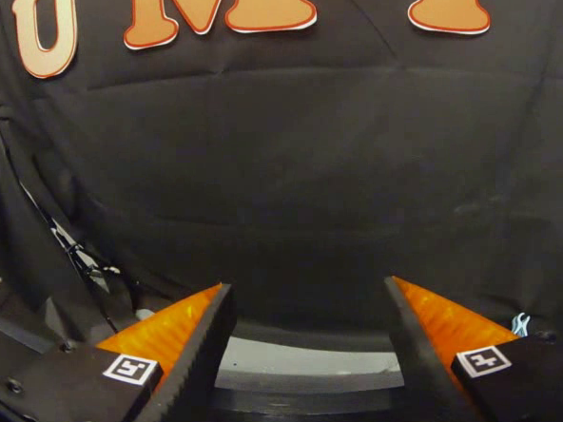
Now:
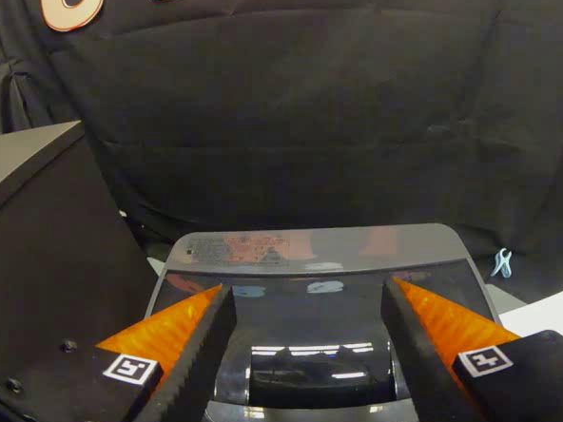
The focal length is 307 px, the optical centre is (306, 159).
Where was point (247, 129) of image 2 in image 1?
[244, 208]
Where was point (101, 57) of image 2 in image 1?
[79, 113]
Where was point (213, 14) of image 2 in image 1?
[198, 72]
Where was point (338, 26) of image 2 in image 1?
[354, 90]
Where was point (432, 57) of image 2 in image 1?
[468, 127]
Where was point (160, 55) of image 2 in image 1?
[141, 118]
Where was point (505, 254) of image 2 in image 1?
[523, 318]
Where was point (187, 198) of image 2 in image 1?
[182, 267]
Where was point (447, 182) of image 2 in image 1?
[471, 260]
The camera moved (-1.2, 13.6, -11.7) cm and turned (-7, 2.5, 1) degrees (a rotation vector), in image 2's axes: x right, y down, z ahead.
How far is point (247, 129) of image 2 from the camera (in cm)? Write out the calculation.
Match in image 1: (244, 208)
Lens distortion: too large to triangulate
Depth by eye ~ 79.4 cm
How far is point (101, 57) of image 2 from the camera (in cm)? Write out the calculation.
Match in image 1: (79, 113)
Lens distortion: too large to triangulate
Depth by eye ~ 66.2 cm
